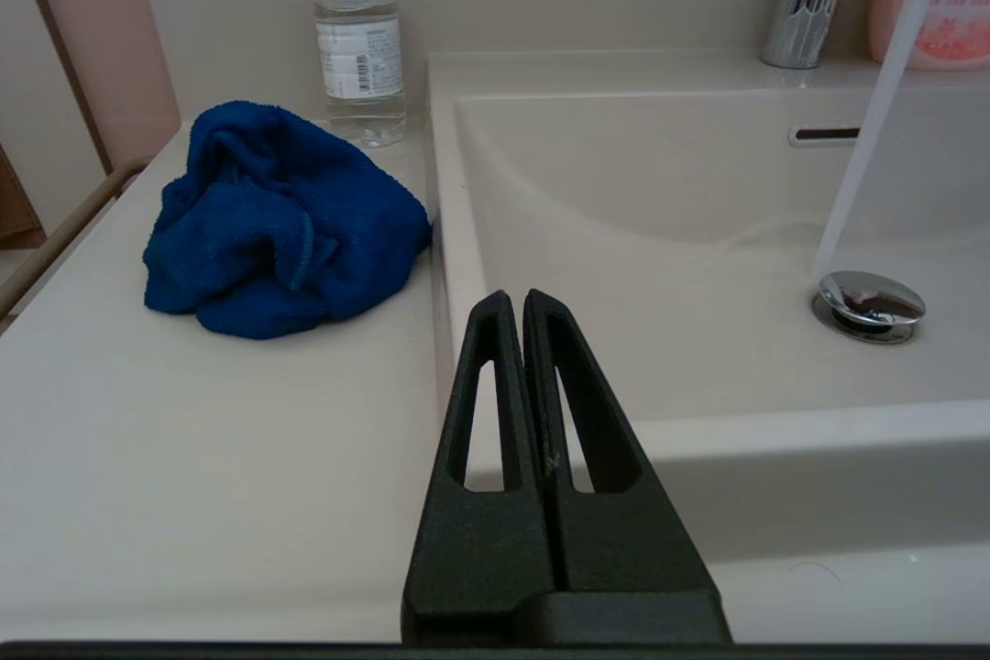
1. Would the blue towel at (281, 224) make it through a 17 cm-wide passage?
yes
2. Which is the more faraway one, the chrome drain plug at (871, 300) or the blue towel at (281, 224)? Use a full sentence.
Between the chrome drain plug at (871, 300) and the blue towel at (281, 224), the more distant from the lens is the chrome drain plug.
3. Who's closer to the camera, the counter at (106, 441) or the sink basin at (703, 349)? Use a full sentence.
Measured from the camera, the closer of the counter at (106, 441) and the sink basin at (703, 349) is the counter.
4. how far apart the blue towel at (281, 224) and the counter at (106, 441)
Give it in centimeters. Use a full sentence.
The segment joining the blue towel at (281, 224) and the counter at (106, 441) has a length of 12 cm.
